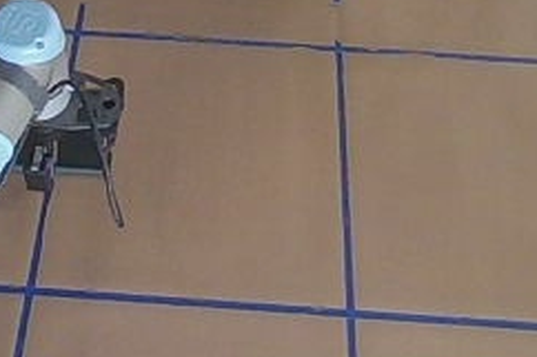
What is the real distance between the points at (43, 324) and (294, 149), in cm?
40.5
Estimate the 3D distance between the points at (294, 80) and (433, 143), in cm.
21.4
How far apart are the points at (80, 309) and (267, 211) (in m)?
0.271
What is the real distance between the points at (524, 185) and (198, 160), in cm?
44.3
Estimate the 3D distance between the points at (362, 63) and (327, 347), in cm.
42.7
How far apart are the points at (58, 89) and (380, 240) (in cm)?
46.8
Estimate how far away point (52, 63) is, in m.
0.850
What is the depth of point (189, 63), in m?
1.223
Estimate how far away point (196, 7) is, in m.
1.282
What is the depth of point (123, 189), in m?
1.103
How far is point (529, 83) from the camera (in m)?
1.203
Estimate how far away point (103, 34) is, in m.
1.256
